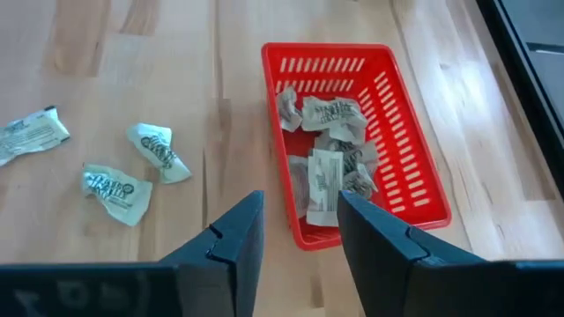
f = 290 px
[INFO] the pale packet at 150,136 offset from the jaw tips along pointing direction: 11.1 centimeters.
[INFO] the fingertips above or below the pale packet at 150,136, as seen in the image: Below.
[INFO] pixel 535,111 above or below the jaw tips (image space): Above.
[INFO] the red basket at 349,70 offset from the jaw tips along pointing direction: 16.9 centimeters.
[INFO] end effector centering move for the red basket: Right 5.0 centimeters, up 3.8 centimeters.
